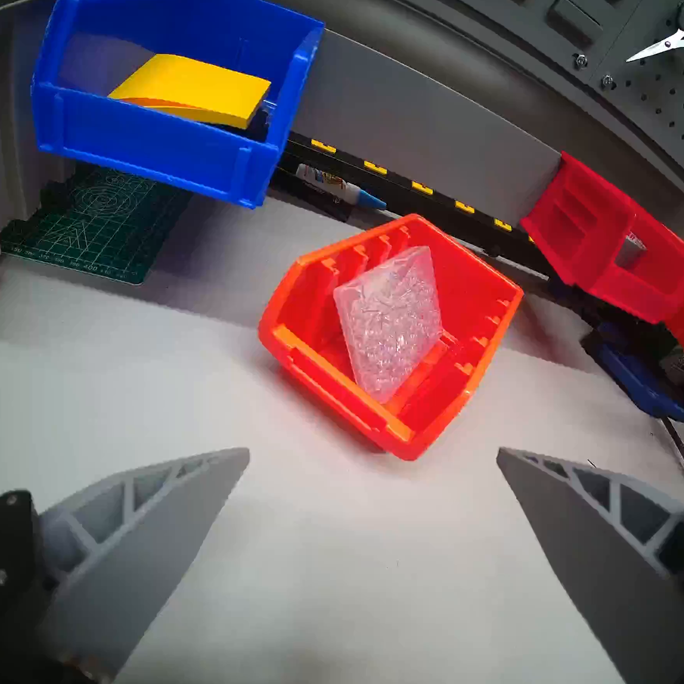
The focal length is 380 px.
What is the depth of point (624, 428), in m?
0.36
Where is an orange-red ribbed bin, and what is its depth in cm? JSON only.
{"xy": [317, 334], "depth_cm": 23.0}
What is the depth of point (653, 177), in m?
0.49
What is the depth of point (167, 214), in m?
0.28
